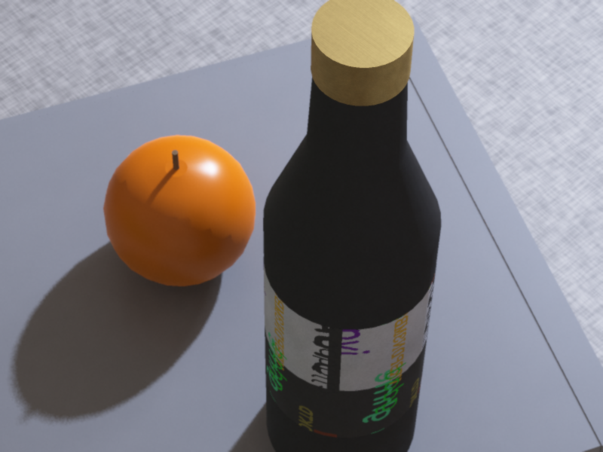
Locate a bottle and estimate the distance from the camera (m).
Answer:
(350,247), 0.536 m

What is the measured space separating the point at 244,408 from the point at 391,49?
236 millimetres

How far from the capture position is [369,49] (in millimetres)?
484

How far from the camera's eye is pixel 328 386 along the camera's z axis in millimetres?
597

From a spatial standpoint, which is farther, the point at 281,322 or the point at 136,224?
the point at 136,224

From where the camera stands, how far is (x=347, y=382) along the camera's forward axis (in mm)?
593

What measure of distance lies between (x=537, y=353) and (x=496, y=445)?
0.047 metres

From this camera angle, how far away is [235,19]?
145.3cm

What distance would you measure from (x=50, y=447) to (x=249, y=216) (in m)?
0.123

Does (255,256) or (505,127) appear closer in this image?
(255,256)

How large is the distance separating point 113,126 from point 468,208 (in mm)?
165

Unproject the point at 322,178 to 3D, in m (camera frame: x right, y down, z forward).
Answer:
(0.007, -0.015, 0.526)

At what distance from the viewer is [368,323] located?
1.846 feet

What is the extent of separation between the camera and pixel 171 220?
669mm

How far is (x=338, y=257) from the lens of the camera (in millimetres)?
539

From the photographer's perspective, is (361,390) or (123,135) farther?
(123,135)

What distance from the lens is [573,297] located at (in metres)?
1.286

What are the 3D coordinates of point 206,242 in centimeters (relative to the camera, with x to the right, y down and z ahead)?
(-3.8, 0.7, 67.4)
